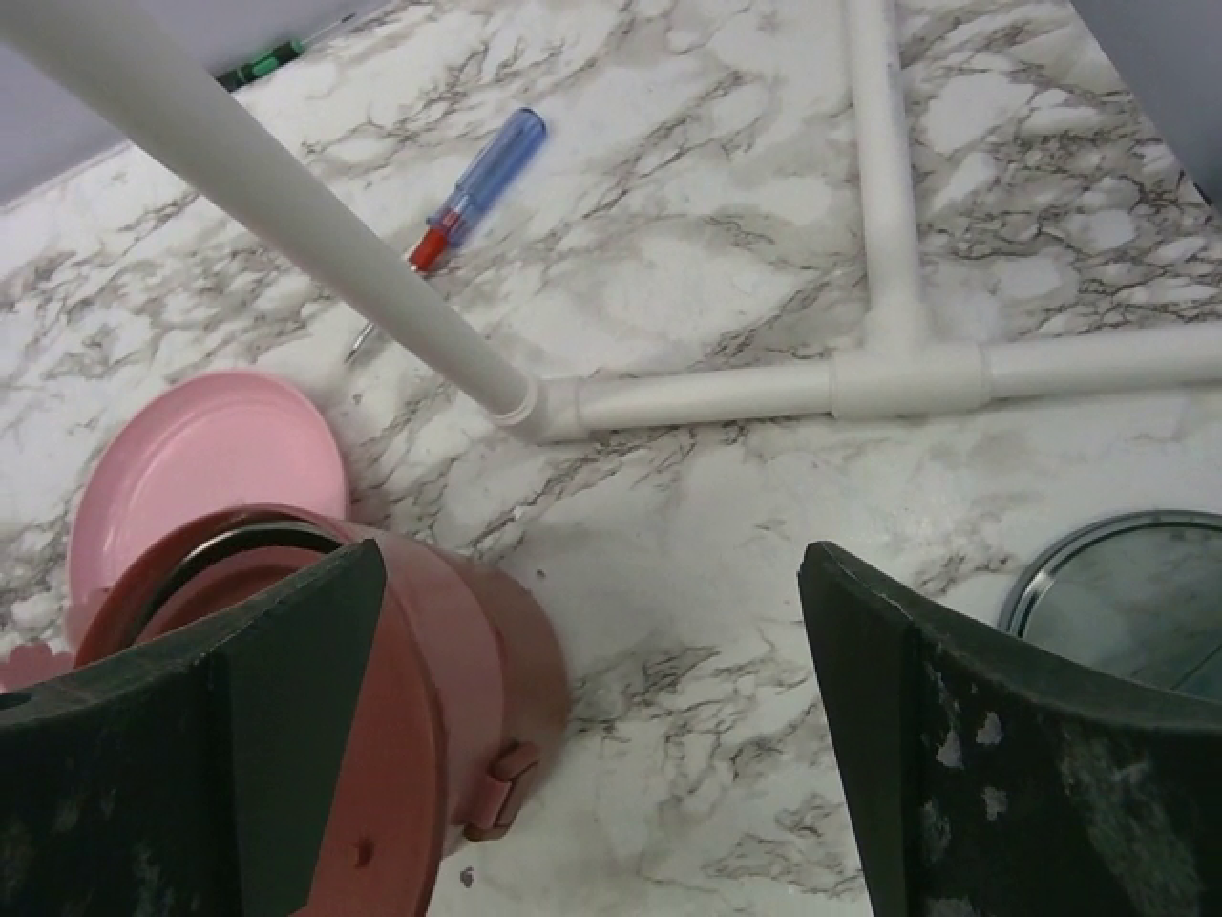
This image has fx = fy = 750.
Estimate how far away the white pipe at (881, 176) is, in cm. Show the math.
Actual span ≈ 2.5 cm
Edge pixels: (859, 178), (911, 175)
Span in the image = sqrt((911 - 859)^2 + (178 - 175)^2) = 52 px
Distance = focal length * actual span / span in the image = 750 * 2.5 / 52 = 36.1 cm
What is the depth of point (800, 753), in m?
0.35
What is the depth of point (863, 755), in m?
0.11
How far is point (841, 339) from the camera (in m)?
0.39
